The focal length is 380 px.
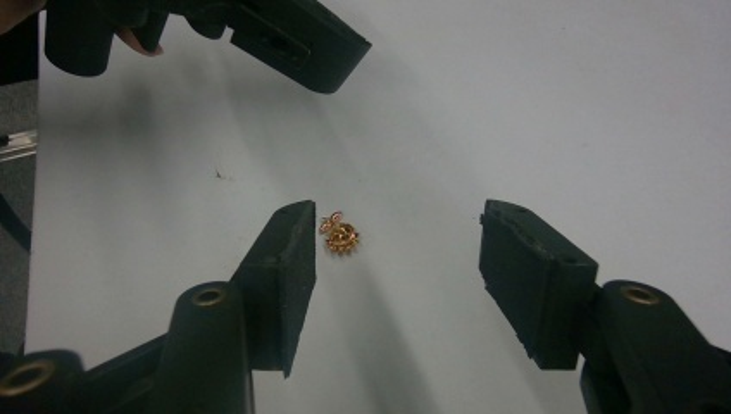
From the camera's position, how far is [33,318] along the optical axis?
0.145m

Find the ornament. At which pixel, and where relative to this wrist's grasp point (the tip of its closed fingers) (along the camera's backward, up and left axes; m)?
[340, 235], offset (-0.053, -0.006, 0.020)

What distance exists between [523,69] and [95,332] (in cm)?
26.3

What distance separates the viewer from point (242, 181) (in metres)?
0.184

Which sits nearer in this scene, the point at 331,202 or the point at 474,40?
the point at 331,202

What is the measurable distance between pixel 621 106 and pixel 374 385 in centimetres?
21.2

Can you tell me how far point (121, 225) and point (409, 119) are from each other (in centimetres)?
15.2

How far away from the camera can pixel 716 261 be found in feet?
0.535

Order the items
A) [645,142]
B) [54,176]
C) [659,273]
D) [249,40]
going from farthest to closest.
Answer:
[645,142] > [54,176] > [659,273] > [249,40]

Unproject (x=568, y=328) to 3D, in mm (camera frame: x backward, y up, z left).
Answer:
(-73, -24, -40)

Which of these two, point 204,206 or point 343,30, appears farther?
point 204,206

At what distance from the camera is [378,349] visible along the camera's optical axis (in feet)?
0.461

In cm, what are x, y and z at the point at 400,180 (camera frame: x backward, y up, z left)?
(-18.6, 1.3, -1.8)

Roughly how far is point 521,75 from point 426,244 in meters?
0.140

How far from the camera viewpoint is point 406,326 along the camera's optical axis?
145mm

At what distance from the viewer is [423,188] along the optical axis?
0.183 meters

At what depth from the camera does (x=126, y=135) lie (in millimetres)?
200

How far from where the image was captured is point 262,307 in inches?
2.72
